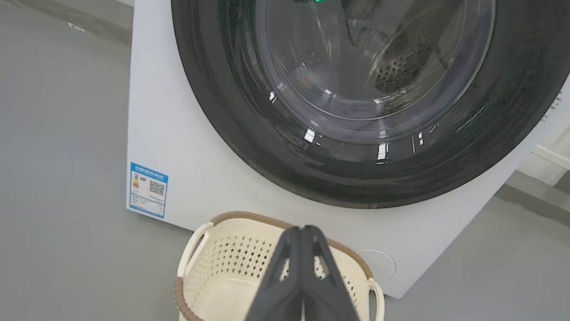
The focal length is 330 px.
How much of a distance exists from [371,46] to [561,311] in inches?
36.87

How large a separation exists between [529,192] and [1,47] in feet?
6.194

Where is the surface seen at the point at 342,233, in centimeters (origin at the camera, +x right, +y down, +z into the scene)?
(10.2, 13.2, 57.6)

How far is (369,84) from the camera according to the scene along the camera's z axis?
0.463 m

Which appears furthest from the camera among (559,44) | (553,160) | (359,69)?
(553,160)

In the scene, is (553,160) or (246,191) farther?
(553,160)

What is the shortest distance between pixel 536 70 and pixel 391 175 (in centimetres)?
21.6

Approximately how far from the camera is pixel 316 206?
1.817ft

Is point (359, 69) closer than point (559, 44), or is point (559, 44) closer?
point (559, 44)

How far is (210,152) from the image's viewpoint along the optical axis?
1.744ft

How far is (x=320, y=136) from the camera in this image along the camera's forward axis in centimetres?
48.2

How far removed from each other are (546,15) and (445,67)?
12.2cm

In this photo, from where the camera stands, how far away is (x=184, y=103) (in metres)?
0.495

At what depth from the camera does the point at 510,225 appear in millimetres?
1132

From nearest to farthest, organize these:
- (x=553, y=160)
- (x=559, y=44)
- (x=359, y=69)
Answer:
(x=559, y=44)
(x=359, y=69)
(x=553, y=160)

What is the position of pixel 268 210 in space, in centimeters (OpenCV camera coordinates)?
(-3.0, 9.0, 57.4)

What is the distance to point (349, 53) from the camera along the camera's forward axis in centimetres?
45.1

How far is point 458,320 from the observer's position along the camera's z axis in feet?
2.197

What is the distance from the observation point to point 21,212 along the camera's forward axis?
0.576 m

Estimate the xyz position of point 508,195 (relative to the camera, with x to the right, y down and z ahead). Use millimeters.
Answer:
(944, 149, 1302)

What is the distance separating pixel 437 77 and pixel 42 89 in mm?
900

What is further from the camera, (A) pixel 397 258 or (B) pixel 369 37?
(A) pixel 397 258

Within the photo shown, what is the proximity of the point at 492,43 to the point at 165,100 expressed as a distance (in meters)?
0.446
